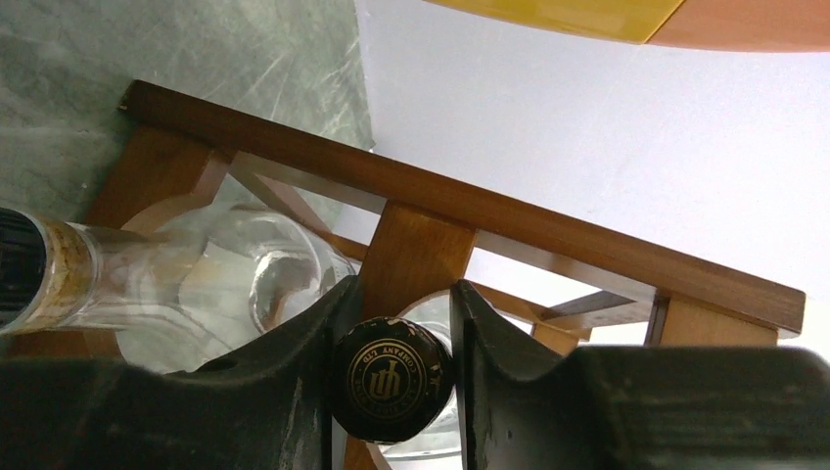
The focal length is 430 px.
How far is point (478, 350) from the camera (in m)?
0.083
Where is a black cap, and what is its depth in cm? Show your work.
Pixel: (22, 240)
Endpoints: (23, 214), (23, 310)
Size in the image = 310 − 214 = 96 px
Real size ≈ 2.1 cm
Depth = focal length × real size / size in the image = 430 × 2.1 / 96 = 9.4 cm
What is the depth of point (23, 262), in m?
0.091
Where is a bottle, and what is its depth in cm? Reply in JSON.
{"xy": [108, 268], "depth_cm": 11.5}
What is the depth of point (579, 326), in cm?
29.8
